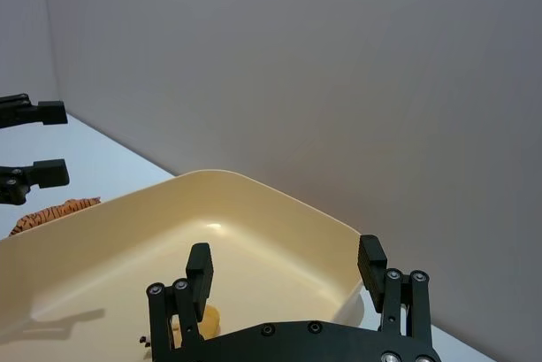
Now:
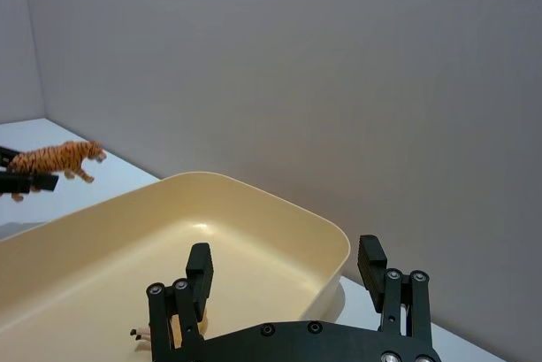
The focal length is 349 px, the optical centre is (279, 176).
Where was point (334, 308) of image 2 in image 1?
[353, 319]
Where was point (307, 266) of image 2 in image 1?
[323, 273]
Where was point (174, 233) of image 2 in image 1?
[186, 232]
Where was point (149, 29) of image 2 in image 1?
[165, 21]
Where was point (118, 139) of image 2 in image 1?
[132, 134]
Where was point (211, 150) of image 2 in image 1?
[226, 147]
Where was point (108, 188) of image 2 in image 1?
[121, 183]
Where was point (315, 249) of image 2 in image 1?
[332, 254]
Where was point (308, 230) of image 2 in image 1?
[325, 235]
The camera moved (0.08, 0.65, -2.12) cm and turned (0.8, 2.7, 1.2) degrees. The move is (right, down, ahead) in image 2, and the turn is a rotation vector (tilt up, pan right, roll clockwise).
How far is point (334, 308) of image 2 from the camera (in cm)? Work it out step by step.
In image 1: (353, 319)
Lens distortion: small
Corrected for the turn = (353, 319) rotated by (-0.8, -2.7, -1.2) degrees = (339, 322)
Disparity in y = 322 − 308 = 14 px
Pixels from centre = 322 − 176 = 146 px
Depth = (focal length × move down − pixels from centre × move ahead) ÷ disparity = (349 × 0.65 − 146 × (-2.12)) ÷ 14 = (226.85 − (-309.52)) ÷ 14 = 536.37 ÷ 14 = 38.3 cm
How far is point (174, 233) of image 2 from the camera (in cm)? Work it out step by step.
In image 1: (186, 232)
Lens distortion: small
Corrected for the turn = (186, 232) rotated by (-0.8, -2.7, -1.2) degrees = (169, 240)
Disparity in y = 240 − 233 = 7 px, too small to triangulate
Depth ≈ 46.0 cm
